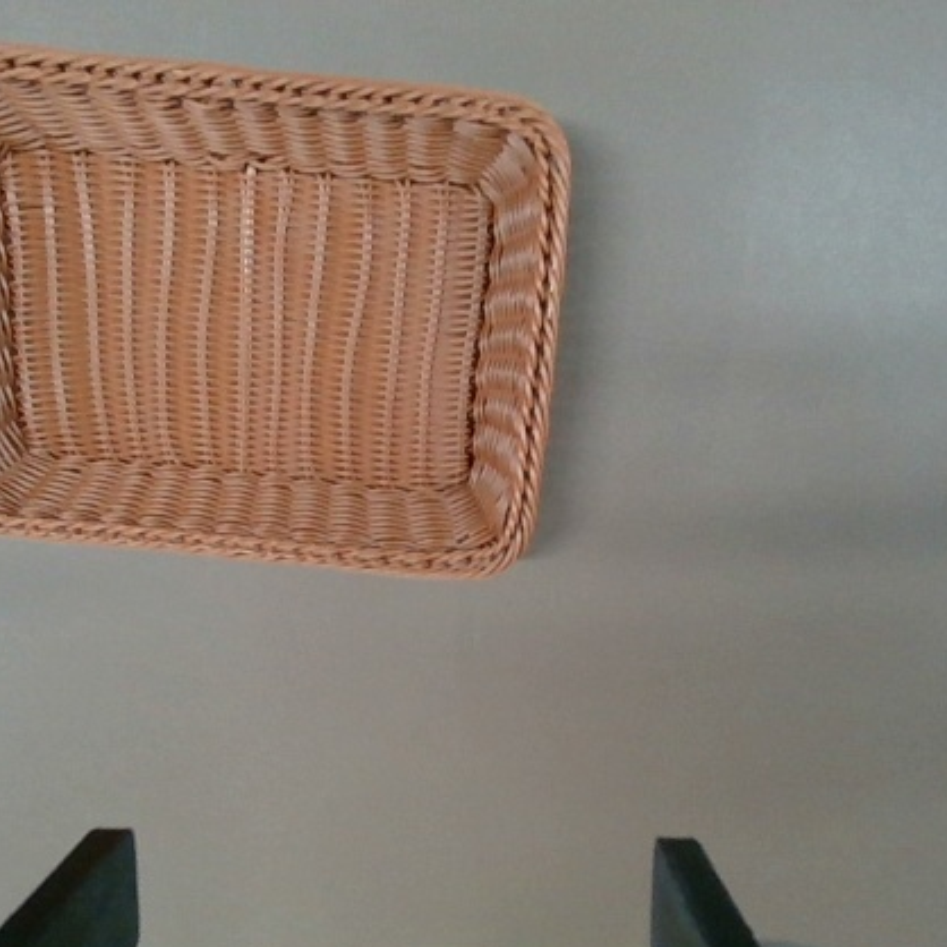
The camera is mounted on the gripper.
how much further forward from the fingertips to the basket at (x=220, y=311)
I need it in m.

Approximately 0.359 meters

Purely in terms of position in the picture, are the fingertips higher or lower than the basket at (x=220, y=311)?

Lower

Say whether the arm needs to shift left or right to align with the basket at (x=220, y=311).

Left

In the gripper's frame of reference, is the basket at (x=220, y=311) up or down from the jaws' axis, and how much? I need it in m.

0.172 meters up

